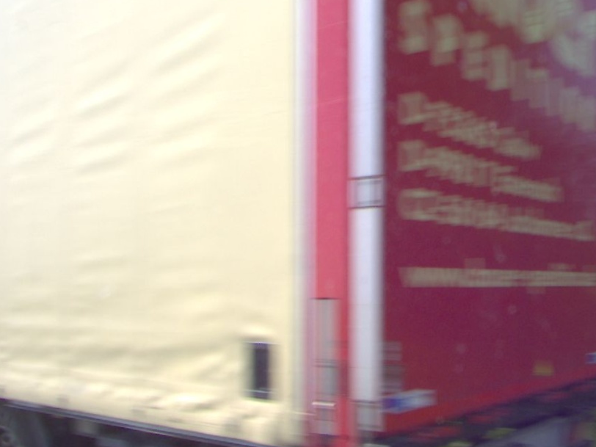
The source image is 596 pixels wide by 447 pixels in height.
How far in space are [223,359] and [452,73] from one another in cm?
160

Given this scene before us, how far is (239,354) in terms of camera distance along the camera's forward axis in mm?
3171

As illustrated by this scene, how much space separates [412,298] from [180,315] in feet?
4.33

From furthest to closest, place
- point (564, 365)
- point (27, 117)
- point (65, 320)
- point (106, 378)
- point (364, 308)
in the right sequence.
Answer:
point (27, 117)
point (65, 320)
point (106, 378)
point (564, 365)
point (364, 308)

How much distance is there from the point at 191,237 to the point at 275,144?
656 mm

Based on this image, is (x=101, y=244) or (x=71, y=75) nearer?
(x=101, y=244)

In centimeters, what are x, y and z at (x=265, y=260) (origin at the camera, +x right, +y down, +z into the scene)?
(-13, 15, 309)

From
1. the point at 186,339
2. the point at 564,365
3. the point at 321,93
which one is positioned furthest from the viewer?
the point at 186,339

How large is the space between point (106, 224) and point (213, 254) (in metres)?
0.83

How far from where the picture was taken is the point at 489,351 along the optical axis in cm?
264

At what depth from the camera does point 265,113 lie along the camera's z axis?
3.12 m

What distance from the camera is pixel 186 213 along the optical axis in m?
3.48

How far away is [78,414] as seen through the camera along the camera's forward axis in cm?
413

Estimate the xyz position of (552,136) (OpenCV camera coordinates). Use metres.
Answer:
(1.14, -0.38, 3.14)

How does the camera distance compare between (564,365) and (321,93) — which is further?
(564,365)

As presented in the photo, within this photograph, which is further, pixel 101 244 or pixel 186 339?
pixel 101 244

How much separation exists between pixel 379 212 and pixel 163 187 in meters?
1.34

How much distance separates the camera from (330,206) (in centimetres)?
285

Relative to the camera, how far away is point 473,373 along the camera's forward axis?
254 cm

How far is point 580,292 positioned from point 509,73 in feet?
3.83

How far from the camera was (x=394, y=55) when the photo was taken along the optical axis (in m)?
2.65

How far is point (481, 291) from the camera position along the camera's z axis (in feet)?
8.43

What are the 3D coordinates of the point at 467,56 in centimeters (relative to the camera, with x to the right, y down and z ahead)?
(61, -58, 257)
